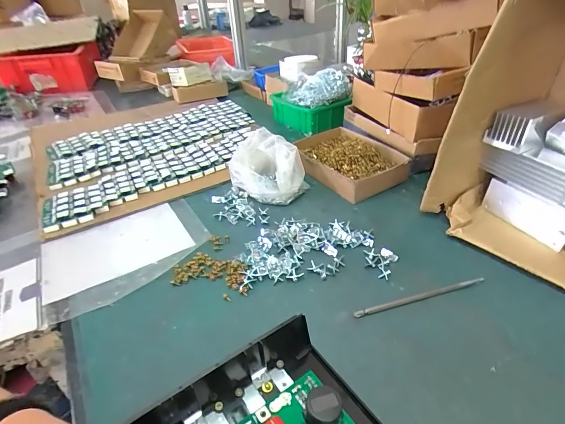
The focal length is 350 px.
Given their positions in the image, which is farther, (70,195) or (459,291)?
(70,195)

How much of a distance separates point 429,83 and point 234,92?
2.447 ft

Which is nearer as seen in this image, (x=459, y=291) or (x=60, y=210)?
(x=459, y=291)

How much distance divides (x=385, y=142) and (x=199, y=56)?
3.266ft

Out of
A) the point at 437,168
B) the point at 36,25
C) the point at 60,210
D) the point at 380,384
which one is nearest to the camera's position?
the point at 380,384

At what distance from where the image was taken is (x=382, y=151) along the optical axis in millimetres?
709

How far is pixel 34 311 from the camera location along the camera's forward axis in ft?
1.537

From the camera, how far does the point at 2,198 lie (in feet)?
2.193

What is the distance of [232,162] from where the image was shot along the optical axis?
26.49 inches

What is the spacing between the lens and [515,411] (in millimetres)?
334

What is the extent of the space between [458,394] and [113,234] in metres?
0.548

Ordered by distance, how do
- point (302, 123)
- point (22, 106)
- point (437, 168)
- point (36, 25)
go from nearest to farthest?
point (437, 168) → point (302, 123) → point (22, 106) → point (36, 25)

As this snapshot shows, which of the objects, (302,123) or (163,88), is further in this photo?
(163,88)

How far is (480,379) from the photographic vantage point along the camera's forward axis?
1.180ft

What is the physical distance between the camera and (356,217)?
1.967 feet

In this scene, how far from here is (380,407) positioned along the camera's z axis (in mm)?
343

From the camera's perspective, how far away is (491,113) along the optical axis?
0.509 m

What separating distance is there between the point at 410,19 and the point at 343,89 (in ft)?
0.797

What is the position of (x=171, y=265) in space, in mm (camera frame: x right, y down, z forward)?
(-165, 79, 517)

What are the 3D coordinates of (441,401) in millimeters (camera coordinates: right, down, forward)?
(157, 188, 345)

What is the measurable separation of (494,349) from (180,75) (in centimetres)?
108.3

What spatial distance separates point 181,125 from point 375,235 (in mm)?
615

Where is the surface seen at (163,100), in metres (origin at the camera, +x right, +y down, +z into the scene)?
(-0.410, -0.382, 1.195)
